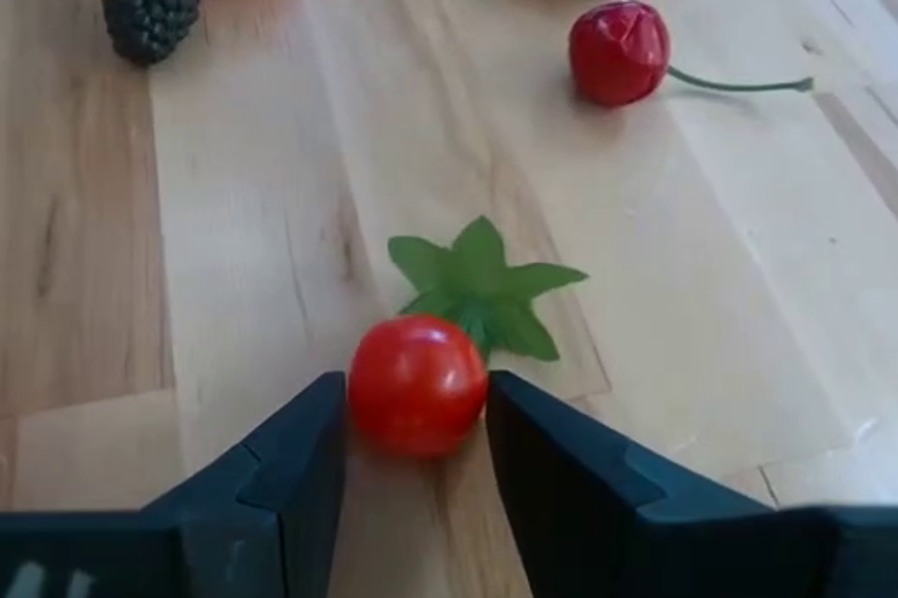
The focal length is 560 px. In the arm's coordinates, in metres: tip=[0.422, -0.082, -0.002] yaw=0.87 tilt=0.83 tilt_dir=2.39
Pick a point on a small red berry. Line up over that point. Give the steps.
Small red berry: at (416, 384)
Where the gripper would land: (426, 395)
Error right in the image ≈ -0.004 m
Error up in the image ≈ -0.002 m
Image right, in the arm's axes = (cos(yaw), sin(yaw)) = (cos(0.87), sin(0.87)) = (0.645, 0.764)
Image up, in the arm's axes = (-sin(yaw), cos(yaw)) = (-0.764, 0.645)
Move = error right × image right + error up × image up = -0.004 × (0.645, 0.764) + (-0.002) × (-0.764, 0.645) = (-0.001, -0.004) m
Target = tip + move = (0.422, -0.082) + (-0.001, -0.004) = (0.421, -0.086) m
Length of the move = √((-0.001)² + (-0.004)²) = 0.004 m
Already lined up (within 0.02 m)? 0.004 < 0.02, so yes
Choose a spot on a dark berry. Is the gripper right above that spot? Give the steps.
Dark berry: at (149, 19)
Where the gripper would land: (426, 395)
Error right in the image ≈ -0.066 m
Error up in the image ≈ 0.087 m
Image right, in the arm's axes = (cos(yaw), sin(yaw)) = (cos(0.87), sin(0.87)) = (0.645, 0.764)
Image up, in the arm's axes = (-sin(yaw), cos(yaw)) = (-0.764, 0.645)
Move = error right × image right + error up × image up = -0.066 × (0.645, 0.764) + 0.087 × (-0.764, 0.645) = (-0.109, 0.006) m
Target = tip + move = (0.422, -0.082) + (-0.109, 0.006) = (0.313, -0.076) m
Length of the move = √((-0.109)² + 0.006²) = 0.109 m
Lined up (within 0.02 m)? 0.109 ≥ 0.02, so no
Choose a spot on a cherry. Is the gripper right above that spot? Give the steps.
Cherry: at (618, 54)
Where the gripper would land: (426, 395)
Error right in the image ≈ 0.048 m
Error up in the image ≈ 0.082 m
Image right, in the arm's axes = (cos(yaw), sin(yaw)) = (cos(0.87), sin(0.87)) = (0.645, 0.764)
Image up, in the arm's axes = (-sin(yaw), cos(yaw)) = (-0.764, 0.645)
Move = error right × image right + error up × image up = 0.048 × (0.645, 0.764) + 0.082 × (-0.764, 0.645) = (-0.032, 0.090) m
Target = tip + move = (0.422, -0.082) + (-0.032, 0.090) = (0.390, 0.008) m
Length of the move = √((-0.032)² + 0.090²) = 0.096 m
Lined up (within 0.02 m)? 0.096 ≥ 0.02, so no
